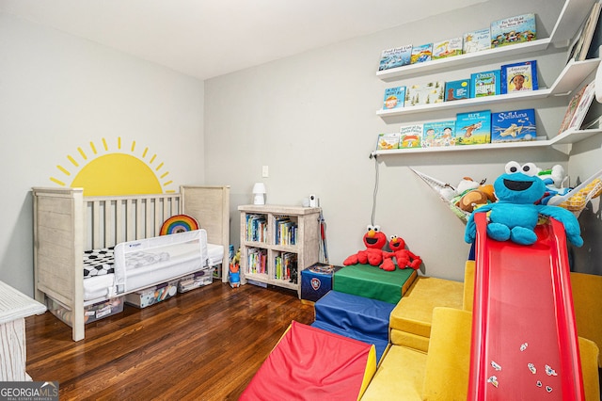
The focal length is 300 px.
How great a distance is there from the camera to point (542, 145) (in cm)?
184

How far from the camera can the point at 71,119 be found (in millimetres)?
2531

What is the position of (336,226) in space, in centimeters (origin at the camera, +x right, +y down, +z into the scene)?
(33, 24, 275)

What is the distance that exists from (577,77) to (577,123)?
340 mm

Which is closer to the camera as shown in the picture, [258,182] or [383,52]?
[383,52]

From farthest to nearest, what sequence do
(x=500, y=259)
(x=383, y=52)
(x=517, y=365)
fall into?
1. (x=383, y=52)
2. (x=500, y=259)
3. (x=517, y=365)

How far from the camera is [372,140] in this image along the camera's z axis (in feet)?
8.31

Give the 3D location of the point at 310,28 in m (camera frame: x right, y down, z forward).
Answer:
(0.08, -1.43, 2.46)

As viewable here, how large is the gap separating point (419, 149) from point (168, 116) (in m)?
2.65

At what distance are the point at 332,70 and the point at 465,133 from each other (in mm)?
1295

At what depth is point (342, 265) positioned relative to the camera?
272cm

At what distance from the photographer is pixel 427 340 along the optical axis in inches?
60.9

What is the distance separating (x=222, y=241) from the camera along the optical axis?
2980 mm

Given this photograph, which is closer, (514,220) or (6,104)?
(514,220)

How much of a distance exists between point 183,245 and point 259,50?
1.95 m

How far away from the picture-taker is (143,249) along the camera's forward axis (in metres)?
2.24

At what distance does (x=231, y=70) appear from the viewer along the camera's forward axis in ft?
10.9

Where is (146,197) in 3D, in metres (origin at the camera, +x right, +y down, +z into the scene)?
(-1.55, -0.03, 2.97)

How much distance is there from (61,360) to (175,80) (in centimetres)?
280

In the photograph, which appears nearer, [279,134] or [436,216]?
[436,216]

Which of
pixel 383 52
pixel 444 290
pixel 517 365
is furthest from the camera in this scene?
pixel 383 52

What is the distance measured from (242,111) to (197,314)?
2155 mm

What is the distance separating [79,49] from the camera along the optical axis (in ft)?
8.40
